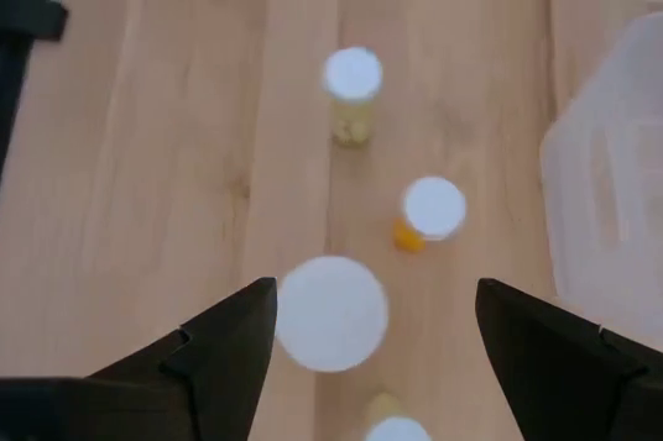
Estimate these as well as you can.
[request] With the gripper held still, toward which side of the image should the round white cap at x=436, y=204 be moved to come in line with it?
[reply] Left.
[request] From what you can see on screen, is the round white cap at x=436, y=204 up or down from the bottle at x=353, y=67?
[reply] Down.
